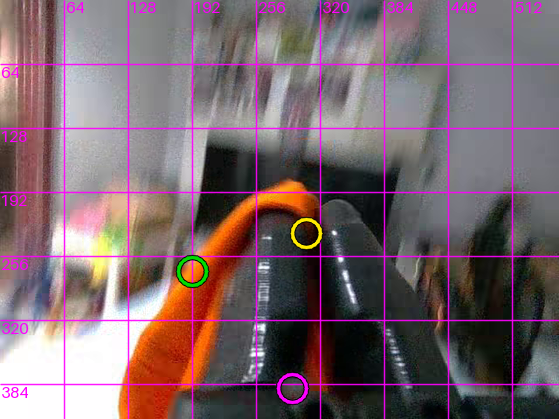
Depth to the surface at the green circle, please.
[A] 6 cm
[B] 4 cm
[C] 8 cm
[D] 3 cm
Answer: [C]
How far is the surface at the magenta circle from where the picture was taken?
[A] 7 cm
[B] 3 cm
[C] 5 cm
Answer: [A]
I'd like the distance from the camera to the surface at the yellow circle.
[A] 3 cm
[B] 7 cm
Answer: [B]
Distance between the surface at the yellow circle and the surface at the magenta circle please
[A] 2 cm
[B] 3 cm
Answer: [B]
